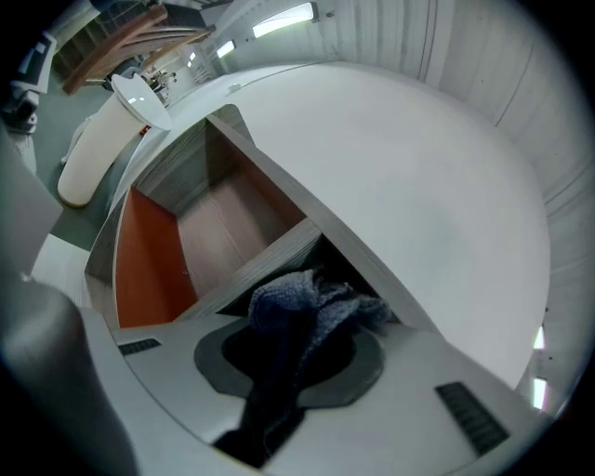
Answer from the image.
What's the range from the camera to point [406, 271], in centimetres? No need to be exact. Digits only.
17

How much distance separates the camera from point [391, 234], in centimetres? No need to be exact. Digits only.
19

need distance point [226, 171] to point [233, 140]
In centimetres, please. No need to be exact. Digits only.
21

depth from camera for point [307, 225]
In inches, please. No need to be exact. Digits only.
3

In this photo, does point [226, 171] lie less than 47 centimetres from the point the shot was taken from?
Yep.

